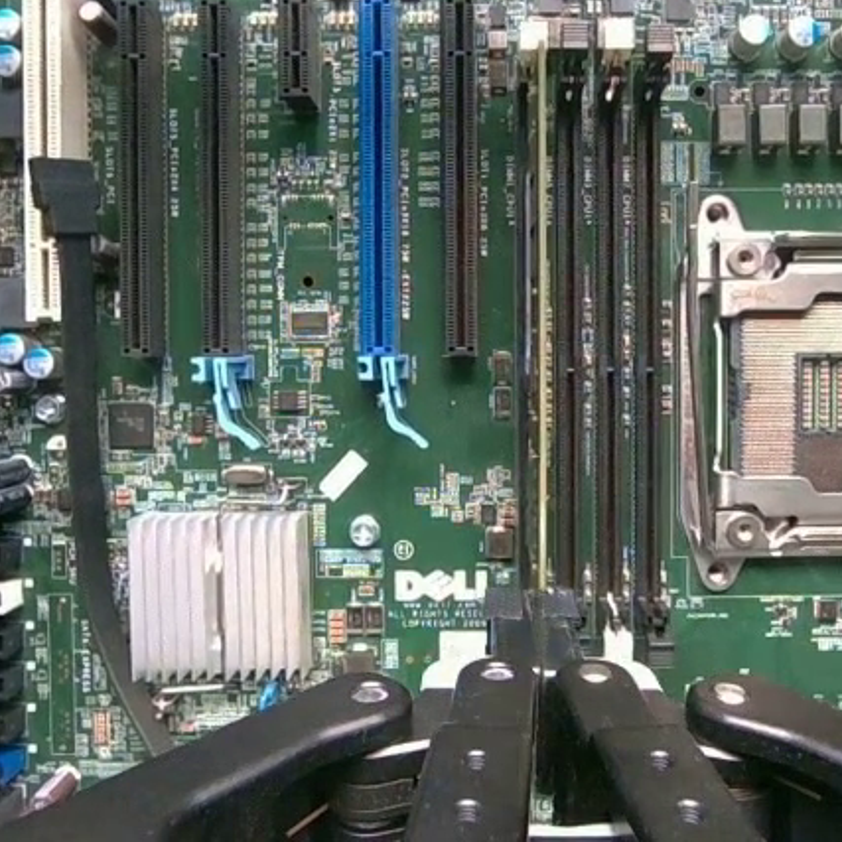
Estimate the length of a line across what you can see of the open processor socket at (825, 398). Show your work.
Actual size ≈ 8.3 cm
Endpoints: (821, 233), (829, 554)
Apparent size = √((829 − 821)² + (554 − 233)²) = 321 px
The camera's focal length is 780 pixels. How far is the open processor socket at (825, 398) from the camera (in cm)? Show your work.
Depth = focal length × actual size / apparent size = 780 × 8.3 / 321 = 20.2 cm
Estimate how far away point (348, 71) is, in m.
0.20
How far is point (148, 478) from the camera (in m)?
0.20
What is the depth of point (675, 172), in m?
0.20
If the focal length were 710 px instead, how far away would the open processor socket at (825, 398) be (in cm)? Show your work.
Depth = focal length × actual size / apparent size = 710 × 8.3 / 321 = 18.4 cm
